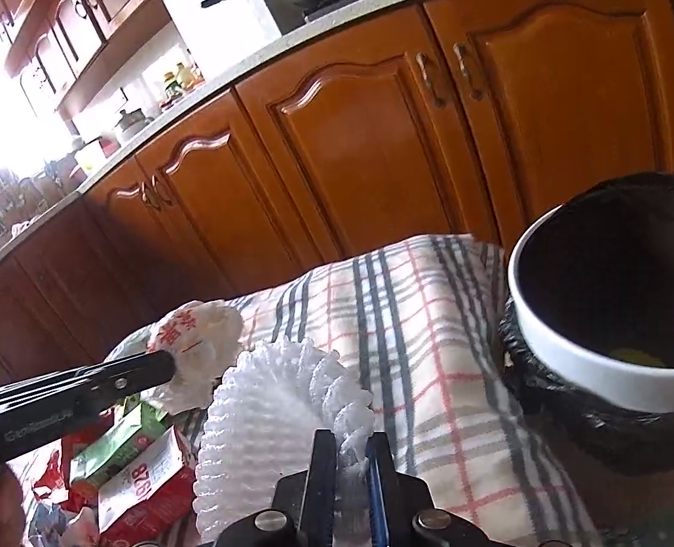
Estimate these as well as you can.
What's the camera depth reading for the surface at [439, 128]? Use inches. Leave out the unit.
28.8
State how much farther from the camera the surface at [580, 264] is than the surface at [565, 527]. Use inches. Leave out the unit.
6.3
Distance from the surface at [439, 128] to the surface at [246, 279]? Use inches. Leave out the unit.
29.3
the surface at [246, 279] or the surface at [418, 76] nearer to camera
surface at [418, 76]
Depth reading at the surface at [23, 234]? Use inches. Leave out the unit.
43.2
